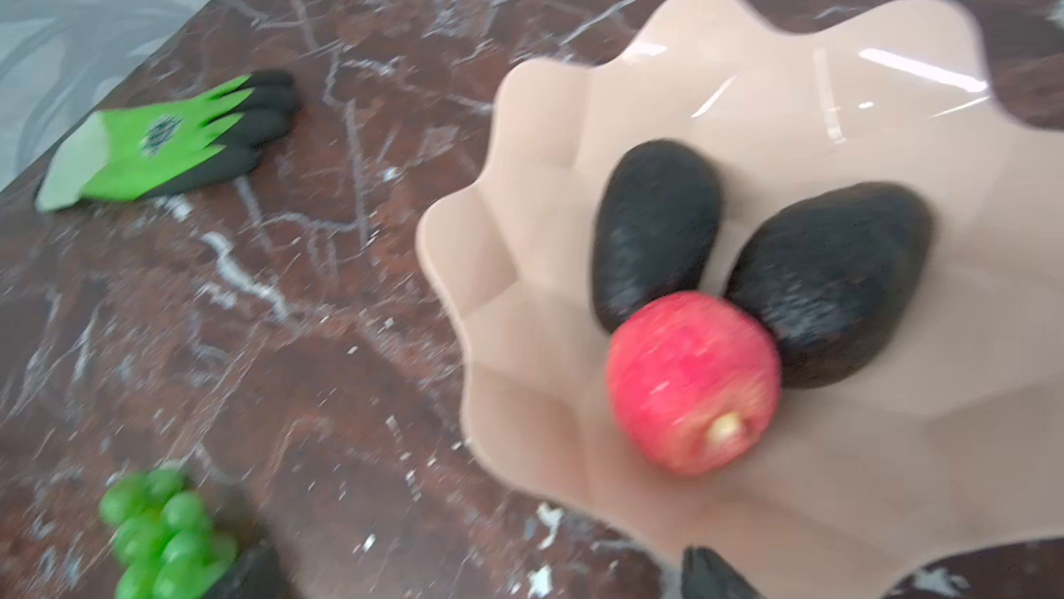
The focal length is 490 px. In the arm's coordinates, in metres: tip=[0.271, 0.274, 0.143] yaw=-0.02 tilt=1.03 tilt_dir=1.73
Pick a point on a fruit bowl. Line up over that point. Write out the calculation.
Fruit bowl: pixel (1000, 434)
Where the gripper would land: (558, 585)
Error right in the image ~ 0.148 m
Error up in the image ~ 0.036 m
Image right, in the arm's axes = (cos(yaw), sin(yaw)) = (cos(-0.02), sin(-0.02)) = (1.000, -0.020)
Image up, in the arm's axes = (-sin(yaw), cos(yaw)) = (0.020, 1.000)
Move = error right * image right + error up * image up = 0.148 * (1.000, -0.020) + 0.036 * (0.020, 1.000) = (0.149, 0.033) m
Target = tip + move = (0.271, 0.274) + (0.149, 0.033) = (0.420, 0.307) m
Length of the move = sqrt(0.149**2 + 0.033**2) = 0.153 m
Lined up already (within 0.02 m)? 0.153 >= 0.02, so no
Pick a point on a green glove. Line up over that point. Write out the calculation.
Green glove: pixel (158, 150)
Where the gripper would land: (558, 585)
Error right in the image ~ -0.297 m
Error up in the image ~ 0.298 m
Image right, in the arm's axes = (cos(yaw), sin(yaw)) = (cos(-0.02), sin(-0.02)) = (1.000, -0.020)
Image up, in the arm's axes = (-sin(yaw), cos(yaw)) = (0.020, 1.000)
Move = error right * image right + error up * image up = -0.297 * (1.000, -0.020) + 0.298 * (0.020, 1.000) = (-0.291, 0.304) m
Target = tip + move = (0.271, 0.274) + (-0.291, 0.304) = (-0.020, 0.578) m
Length of the move = sqrt((-0.291)**2 + 0.304**2) = 0.421 m
Lined up already (within 0.02 m)? 0.421 >= 0.02, so no
